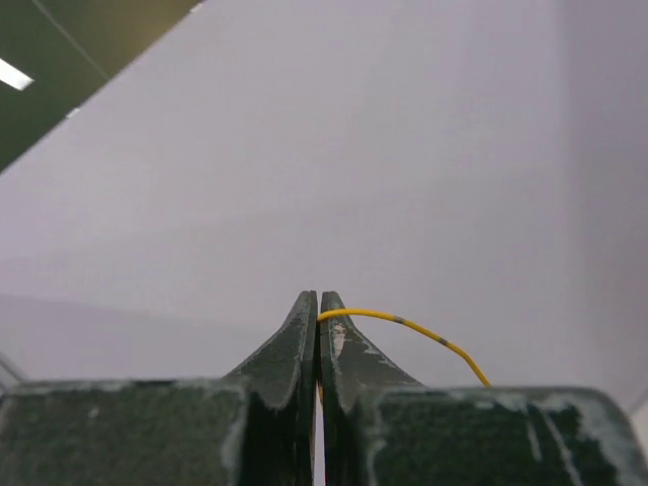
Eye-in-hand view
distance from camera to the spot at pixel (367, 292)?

I'd say 68.3 centimetres.

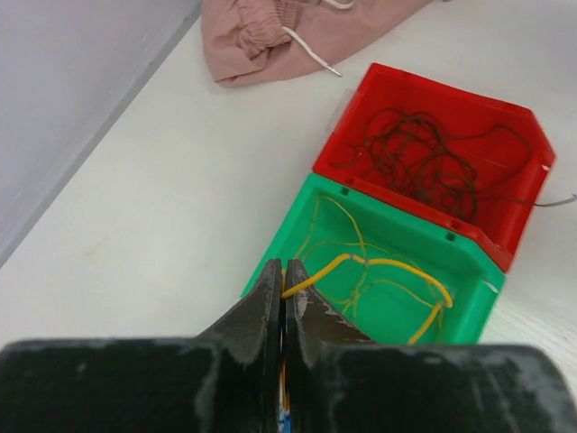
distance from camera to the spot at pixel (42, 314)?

I'd say 42.6 centimetres.

